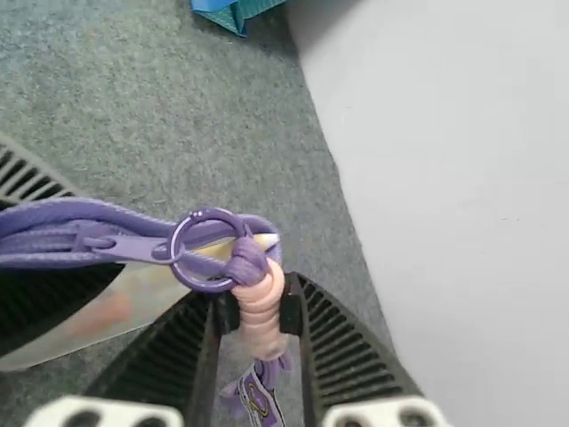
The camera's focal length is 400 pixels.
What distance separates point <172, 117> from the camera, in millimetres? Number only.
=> 412
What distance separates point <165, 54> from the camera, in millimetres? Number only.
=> 432
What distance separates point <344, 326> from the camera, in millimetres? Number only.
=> 98
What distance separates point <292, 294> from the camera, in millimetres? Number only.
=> 109
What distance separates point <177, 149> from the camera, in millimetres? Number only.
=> 404
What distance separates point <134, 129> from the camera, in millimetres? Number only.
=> 383
